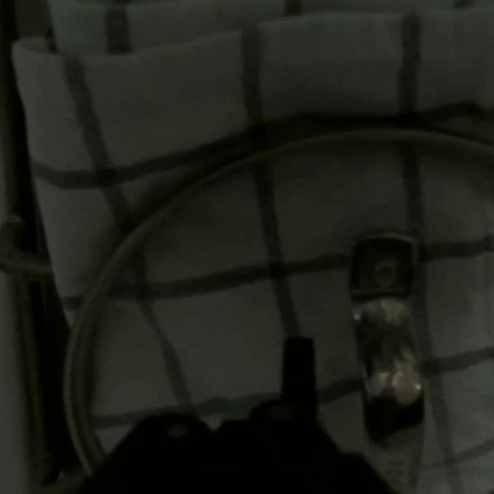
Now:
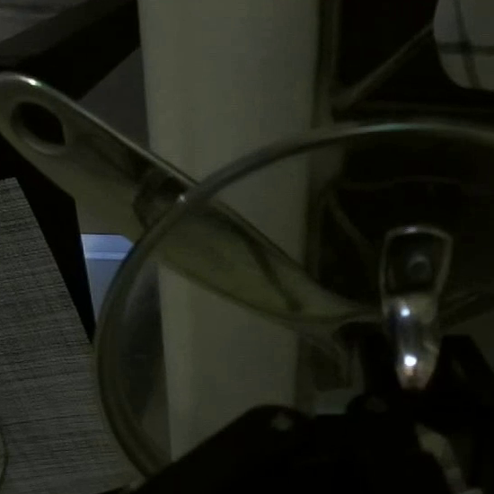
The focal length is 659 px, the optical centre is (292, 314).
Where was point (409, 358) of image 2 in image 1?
moved
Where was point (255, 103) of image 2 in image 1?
out of view
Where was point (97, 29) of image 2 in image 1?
out of view
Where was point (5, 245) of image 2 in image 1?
out of view
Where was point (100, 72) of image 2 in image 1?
out of view
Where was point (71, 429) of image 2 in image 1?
out of view
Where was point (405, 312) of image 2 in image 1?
moved
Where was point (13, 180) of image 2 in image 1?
out of view
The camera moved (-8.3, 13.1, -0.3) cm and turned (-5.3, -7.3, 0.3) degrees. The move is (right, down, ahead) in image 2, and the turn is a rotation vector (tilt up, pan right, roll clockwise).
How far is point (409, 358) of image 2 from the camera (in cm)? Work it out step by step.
In image 1: it moved, so can't triangulate
Estimated depth ≈ 15.0 cm
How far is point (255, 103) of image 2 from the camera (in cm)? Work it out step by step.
In image 1: out of view, so can't triangulate
Estimated depth ≈ 28.6 cm
